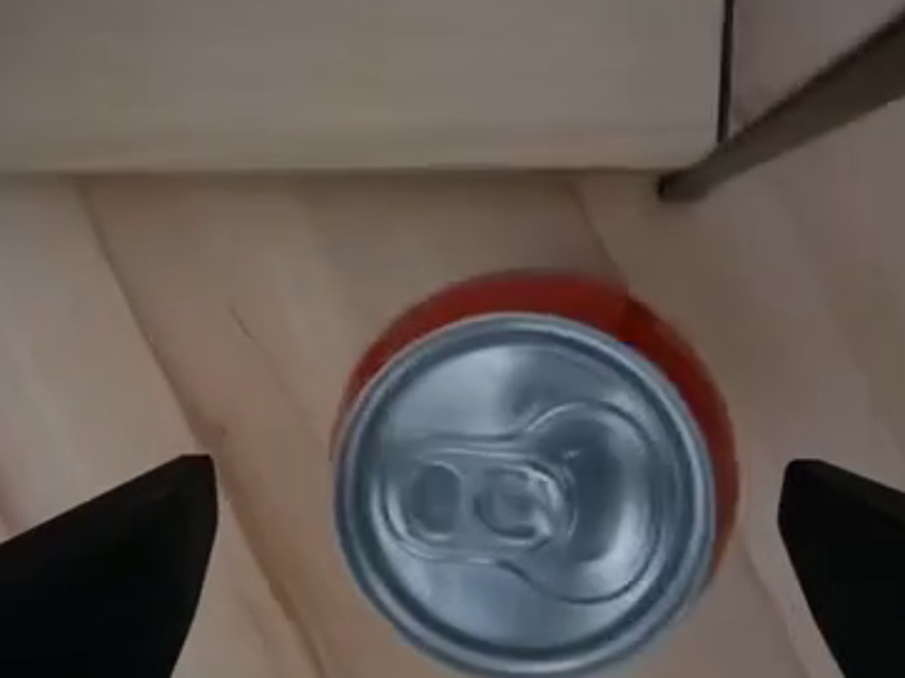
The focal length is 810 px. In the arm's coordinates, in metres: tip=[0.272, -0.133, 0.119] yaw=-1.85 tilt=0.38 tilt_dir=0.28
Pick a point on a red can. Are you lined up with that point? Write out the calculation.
Red can: pixel (529, 489)
Spot straight below the gripper: (508, 499)
Offset right in the picture ~ 0.004 m
Offset up in the picture ~ 0.002 m
Picture right, in the arm's axes = (cos(yaw), sin(yaw)) = (cos(-1.85), sin(-1.85)) = (-0.276, -0.961)
Picture up, in the arm's axes = (-sin(yaw), cos(yaw)) = (0.961, -0.276)
Move = offset right * picture right + offset up * picture up = 0.004 * (-0.276, -0.961) + 0.002 * (0.961, -0.276) = (0.001, -0.004) m
Target = tip + move = (0.272, -0.133) + (0.001, -0.004) = (0.273, -0.137) m
Length of the move = sqrt(0.001**2 + (-0.004)**2) = 0.004 m
Lined up (within 0.02 m)? 0.004 < 0.02, so yes
